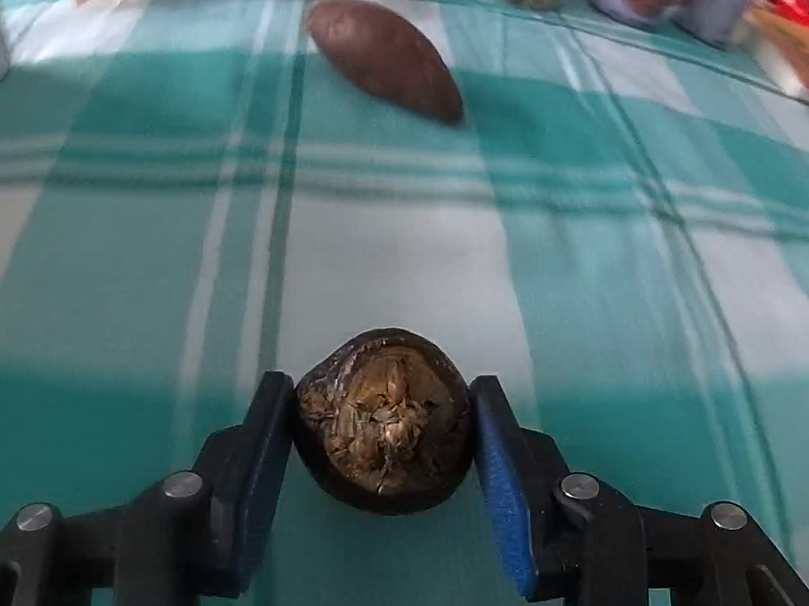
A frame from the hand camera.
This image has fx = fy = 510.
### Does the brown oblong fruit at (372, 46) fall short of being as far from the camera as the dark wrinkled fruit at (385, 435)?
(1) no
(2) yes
1

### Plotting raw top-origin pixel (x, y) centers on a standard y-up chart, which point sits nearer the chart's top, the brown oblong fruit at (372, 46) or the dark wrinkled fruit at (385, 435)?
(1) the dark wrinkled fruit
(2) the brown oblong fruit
1

